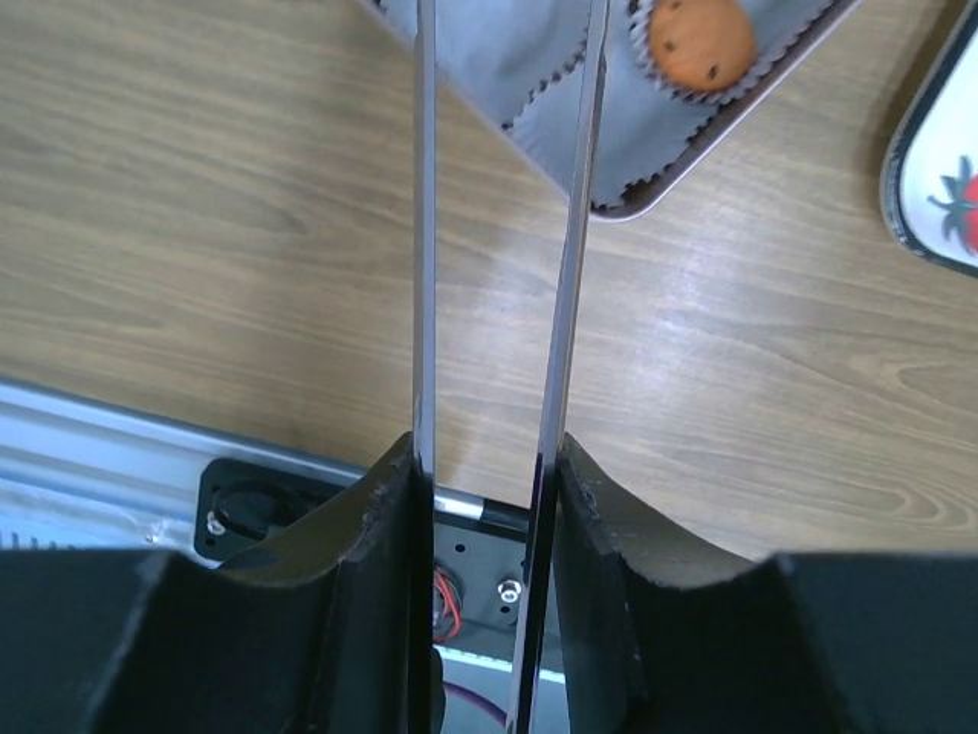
Operator: How far do I shift left or right to line up with the orange cookie at (700,42)? [centimeters]
Robot: right 7.9
Operator: Is the orange cookie at (700,42) still farther away than 8 cm along the line the tool tip is pointing?
Robot: yep
